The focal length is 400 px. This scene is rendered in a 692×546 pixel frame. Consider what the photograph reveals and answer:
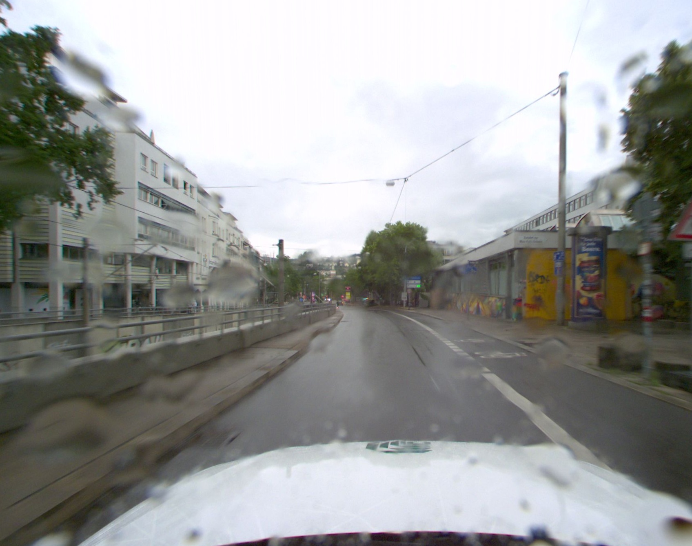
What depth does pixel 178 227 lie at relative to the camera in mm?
49918

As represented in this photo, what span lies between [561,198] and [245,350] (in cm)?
1468

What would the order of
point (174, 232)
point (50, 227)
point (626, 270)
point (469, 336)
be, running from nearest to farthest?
point (469, 336) → point (626, 270) → point (50, 227) → point (174, 232)

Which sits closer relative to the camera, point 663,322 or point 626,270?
point 663,322

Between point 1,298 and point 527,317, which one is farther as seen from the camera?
point 1,298

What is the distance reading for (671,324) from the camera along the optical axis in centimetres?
1505

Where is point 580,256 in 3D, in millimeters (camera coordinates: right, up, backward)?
(9503, 666, -14936)

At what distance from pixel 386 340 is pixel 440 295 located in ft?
141

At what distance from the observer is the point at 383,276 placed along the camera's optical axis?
56.3 meters

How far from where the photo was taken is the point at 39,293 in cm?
3479

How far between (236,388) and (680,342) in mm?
12349

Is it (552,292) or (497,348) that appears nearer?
(497,348)

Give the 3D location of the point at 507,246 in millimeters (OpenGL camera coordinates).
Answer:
(8764, 1411, -20373)

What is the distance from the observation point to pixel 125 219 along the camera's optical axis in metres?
40.2

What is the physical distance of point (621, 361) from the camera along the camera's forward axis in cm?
676

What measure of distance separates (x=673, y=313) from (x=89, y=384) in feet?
78.5

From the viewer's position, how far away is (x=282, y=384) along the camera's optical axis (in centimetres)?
705

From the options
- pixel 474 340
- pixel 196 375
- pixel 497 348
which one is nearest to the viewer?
pixel 196 375

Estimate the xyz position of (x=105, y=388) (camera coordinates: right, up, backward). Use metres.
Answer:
(-3.21, -1.56, -5.76)

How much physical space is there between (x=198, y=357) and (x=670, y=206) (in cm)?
1742

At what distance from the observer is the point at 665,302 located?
1849cm

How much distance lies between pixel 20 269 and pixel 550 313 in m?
37.1

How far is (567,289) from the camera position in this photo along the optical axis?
743 inches
